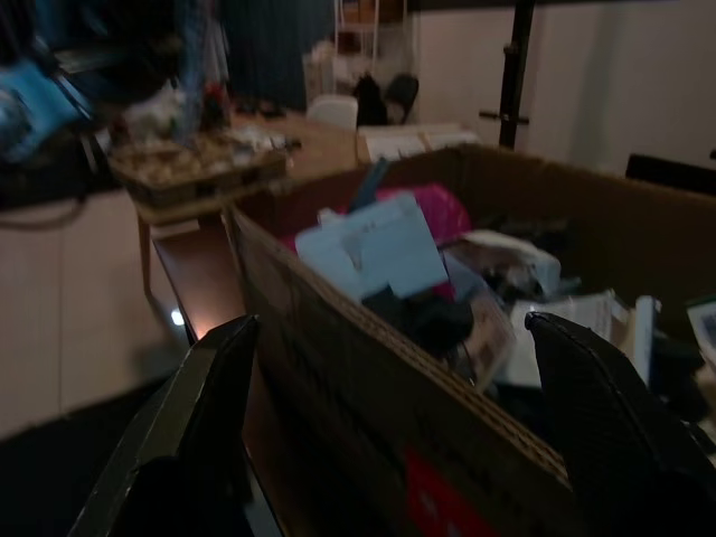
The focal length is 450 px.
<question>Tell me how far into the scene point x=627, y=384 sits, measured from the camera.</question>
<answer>78 millimetres</answer>
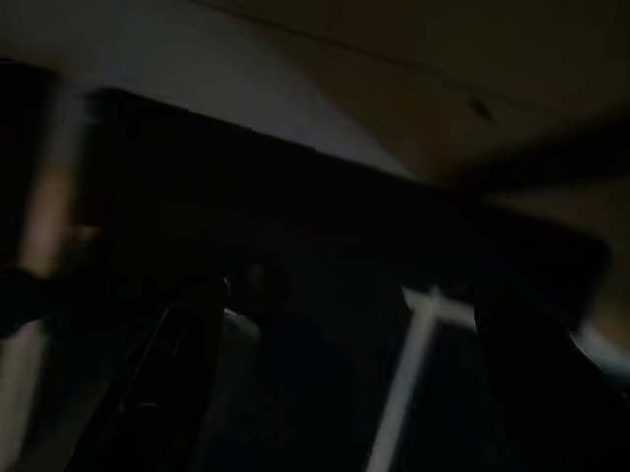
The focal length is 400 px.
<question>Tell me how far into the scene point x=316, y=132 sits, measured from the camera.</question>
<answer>665 millimetres</answer>
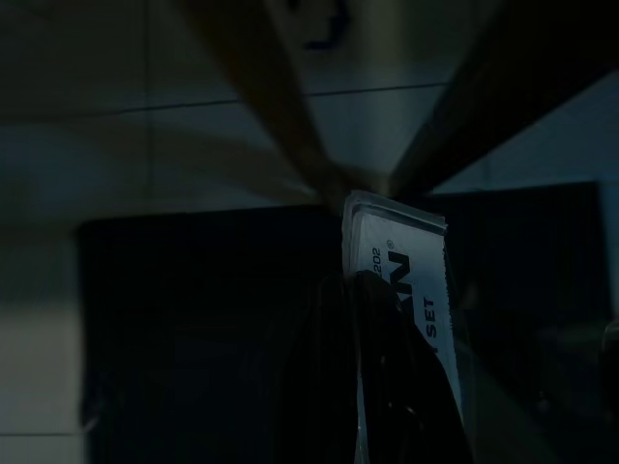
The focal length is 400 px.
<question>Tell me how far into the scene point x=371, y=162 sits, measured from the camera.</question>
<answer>669 millimetres</answer>
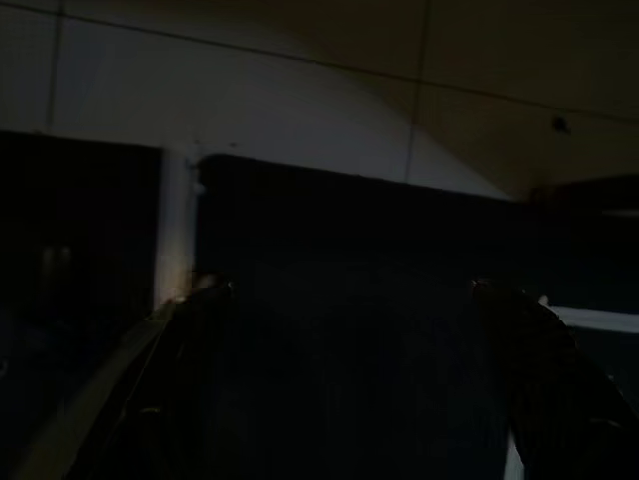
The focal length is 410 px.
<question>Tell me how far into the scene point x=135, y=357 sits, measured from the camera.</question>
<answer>65 millimetres</answer>
